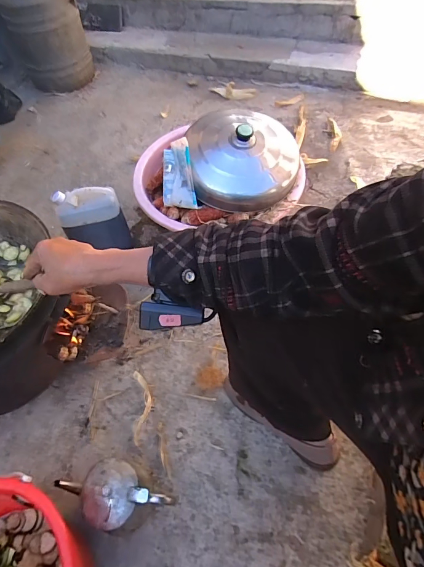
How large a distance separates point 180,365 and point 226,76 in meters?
1.311

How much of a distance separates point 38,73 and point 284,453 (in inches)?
67.08

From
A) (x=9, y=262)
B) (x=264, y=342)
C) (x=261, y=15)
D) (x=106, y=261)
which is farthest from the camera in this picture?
(x=261, y=15)

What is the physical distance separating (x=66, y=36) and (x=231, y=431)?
5.090ft

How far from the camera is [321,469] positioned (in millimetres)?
706

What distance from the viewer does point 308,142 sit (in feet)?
4.001

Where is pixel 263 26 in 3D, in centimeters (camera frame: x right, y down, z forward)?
(22.0, -114.4, 143.3)

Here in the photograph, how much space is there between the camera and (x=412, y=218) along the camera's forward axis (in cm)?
23.8

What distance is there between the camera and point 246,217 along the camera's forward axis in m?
0.841

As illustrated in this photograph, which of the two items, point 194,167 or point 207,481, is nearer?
point 207,481

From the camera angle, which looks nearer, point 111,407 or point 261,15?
point 111,407

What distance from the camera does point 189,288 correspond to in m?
0.353

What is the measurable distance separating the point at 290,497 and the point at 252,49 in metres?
1.585

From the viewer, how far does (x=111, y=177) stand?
3.759 ft

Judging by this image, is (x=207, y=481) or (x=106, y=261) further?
(x=207, y=481)

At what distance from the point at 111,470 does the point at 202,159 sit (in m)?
0.643

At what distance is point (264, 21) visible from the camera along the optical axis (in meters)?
1.423

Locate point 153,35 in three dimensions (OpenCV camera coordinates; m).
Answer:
(-0.295, -1.250, 1.568)

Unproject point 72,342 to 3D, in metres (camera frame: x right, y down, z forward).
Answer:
(-0.267, 0.100, 0.660)

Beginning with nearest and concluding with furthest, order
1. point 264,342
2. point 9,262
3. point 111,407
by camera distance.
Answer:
point 264,342
point 9,262
point 111,407

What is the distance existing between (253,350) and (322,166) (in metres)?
0.908

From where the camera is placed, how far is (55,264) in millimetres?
384

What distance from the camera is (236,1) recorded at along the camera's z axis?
1420 millimetres
